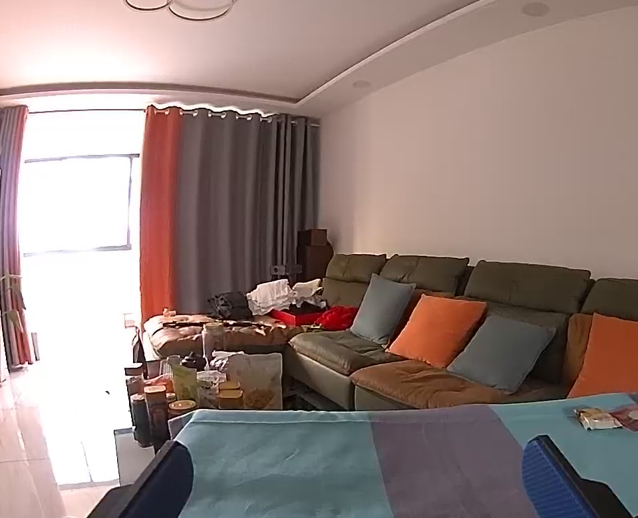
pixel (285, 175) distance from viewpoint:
165.2 inches.
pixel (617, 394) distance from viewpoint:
20.0 inches.
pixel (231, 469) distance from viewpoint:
14.0 inches.
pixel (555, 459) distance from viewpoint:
3.1 inches.
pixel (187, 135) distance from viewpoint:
145.8 inches.
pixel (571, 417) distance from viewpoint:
17.9 inches.
